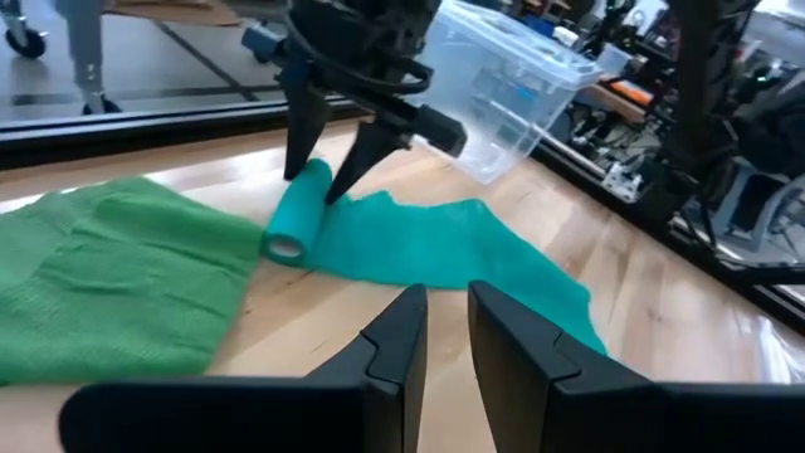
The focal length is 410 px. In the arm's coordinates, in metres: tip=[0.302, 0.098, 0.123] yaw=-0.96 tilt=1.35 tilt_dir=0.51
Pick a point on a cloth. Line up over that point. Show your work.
Cloth: at (372, 239)
Where the gripper would land: below the image
Offset right in the image: about 0.012 m
Offset up in the image: about 0.198 m
Image right, in the arm's axes = (cos(yaw), sin(yaw)) = (cos(-0.96), sin(-0.96)) = (0.574, -0.819)
Image up, in the arm's axes = (-sin(yaw), cos(yaw)) = (0.819, 0.574)
Move = offset right * image right + offset up * image up = 0.012 * (0.574, -0.819) + 0.198 * (0.819, 0.574) = (0.169, 0.104) m
New position = tip + move = (0.302, 0.098) + (0.169, 0.104) = (0.471, 0.202) m
Length of the move = sqrt(0.169^2 + 0.104^2) = 0.198 m
Lined up before moving (within 0.02 m)? 0.198 >= 0.02, so no
